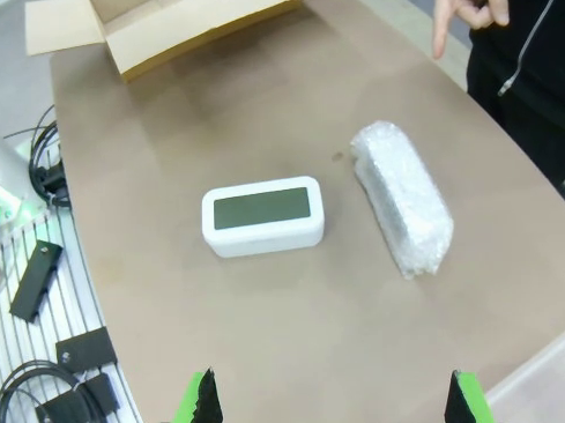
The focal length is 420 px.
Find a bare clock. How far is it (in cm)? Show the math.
Location: (264, 216)
Edges: (203, 226), (323, 209)
Size in the image = sqrt((323 - 203)**2 + (226 - 209)**2) = 121 px
Physical size ~ 12.4 cm
Distance = focal length * physical size / size in the image = 420 * 12.4 / 121 = 43.0 cm
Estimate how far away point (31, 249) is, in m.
0.64
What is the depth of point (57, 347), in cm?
55.5
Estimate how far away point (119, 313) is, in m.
0.44
